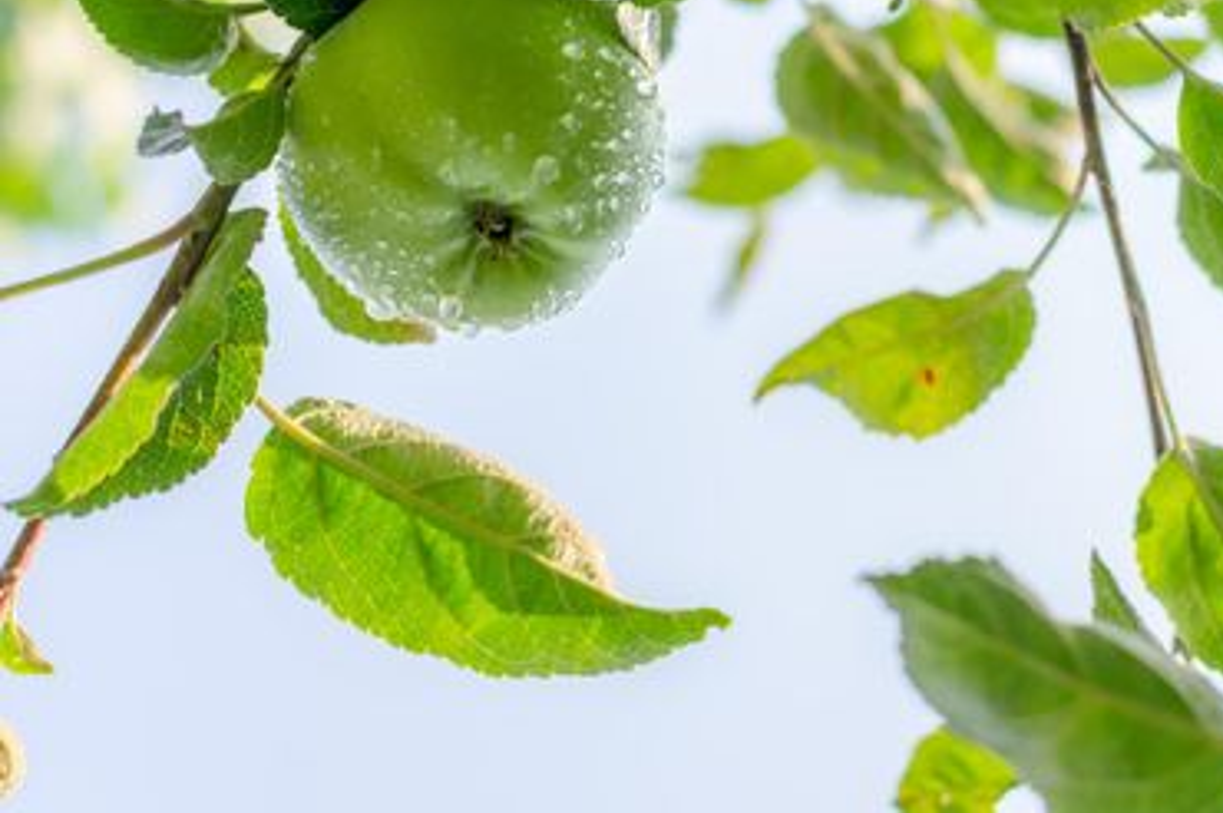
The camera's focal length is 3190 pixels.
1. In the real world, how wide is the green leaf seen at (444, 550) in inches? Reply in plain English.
Maybe 1.5 inches.
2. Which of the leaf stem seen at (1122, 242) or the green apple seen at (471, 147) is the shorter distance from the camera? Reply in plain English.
That's the green apple.
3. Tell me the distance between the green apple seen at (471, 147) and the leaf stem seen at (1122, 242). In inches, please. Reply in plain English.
Roughly 7.0 inches in a straight line.
